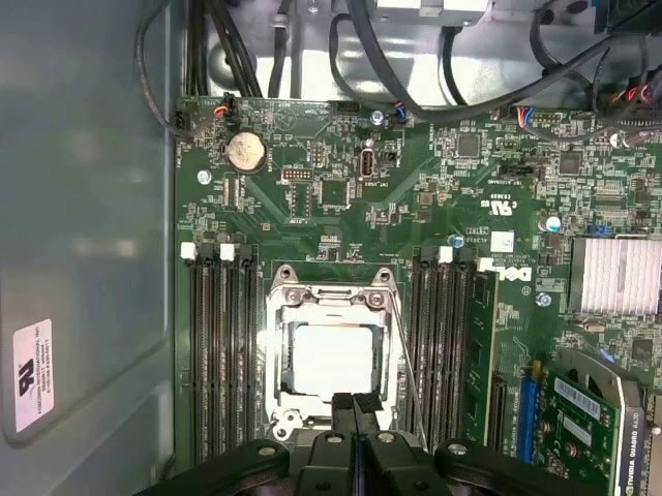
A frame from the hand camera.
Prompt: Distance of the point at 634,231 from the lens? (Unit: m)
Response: 0.235m.

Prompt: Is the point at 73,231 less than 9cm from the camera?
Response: Nope.

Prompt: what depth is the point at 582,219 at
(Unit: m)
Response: 0.234m.

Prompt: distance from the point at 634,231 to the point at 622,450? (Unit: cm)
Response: 12.7cm.

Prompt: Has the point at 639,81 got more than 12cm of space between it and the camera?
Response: Yep.

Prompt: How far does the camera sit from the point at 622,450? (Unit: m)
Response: 0.170m.

